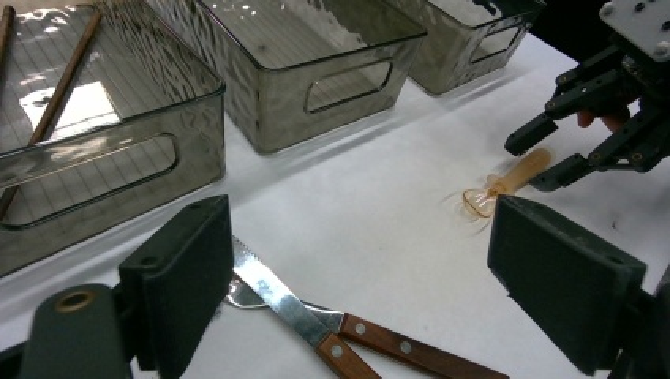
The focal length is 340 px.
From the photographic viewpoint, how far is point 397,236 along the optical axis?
242 mm

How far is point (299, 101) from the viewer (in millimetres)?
237

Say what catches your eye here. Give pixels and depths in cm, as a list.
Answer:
- translucent amber spoon (508, 180): 28.8 cm

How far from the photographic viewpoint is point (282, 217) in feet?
0.768

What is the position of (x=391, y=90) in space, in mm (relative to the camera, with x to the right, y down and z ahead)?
(50, -88, 305)

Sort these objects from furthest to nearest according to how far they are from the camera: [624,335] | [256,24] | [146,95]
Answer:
[256,24], [146,95], [624,335]

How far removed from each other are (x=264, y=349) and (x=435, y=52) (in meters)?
0.297

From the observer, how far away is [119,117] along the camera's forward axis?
10.04 inches

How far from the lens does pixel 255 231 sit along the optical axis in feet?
0.733

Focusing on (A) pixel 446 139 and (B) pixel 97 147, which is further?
(A) pixel 446 139

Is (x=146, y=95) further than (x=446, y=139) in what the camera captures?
No

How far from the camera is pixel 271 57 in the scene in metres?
0.340

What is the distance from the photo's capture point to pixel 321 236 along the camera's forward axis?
0.231 metres

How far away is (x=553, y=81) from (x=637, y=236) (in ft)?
0.745

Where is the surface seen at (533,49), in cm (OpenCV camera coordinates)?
(27.7, -19.6, 47.5)

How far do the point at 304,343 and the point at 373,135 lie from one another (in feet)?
0.600

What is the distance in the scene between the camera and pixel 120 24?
0.288 m

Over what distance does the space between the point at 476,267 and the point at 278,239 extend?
13.8cm
